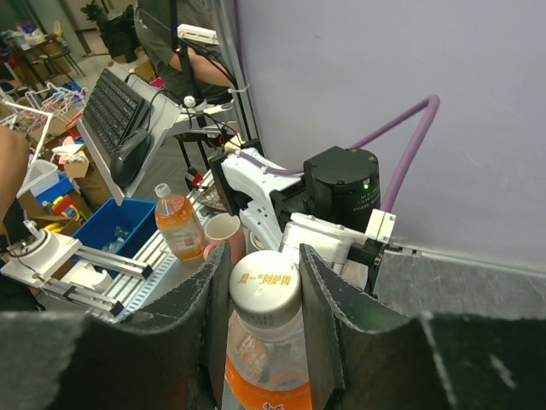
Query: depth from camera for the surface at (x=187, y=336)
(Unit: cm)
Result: 6.6cm
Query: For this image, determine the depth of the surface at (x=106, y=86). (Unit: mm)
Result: 750mm
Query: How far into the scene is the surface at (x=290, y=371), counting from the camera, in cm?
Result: 15.6cm
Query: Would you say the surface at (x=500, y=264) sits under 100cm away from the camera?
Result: yes
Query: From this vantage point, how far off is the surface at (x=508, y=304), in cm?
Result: 60.7cm
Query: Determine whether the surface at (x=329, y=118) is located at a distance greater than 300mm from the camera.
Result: yes
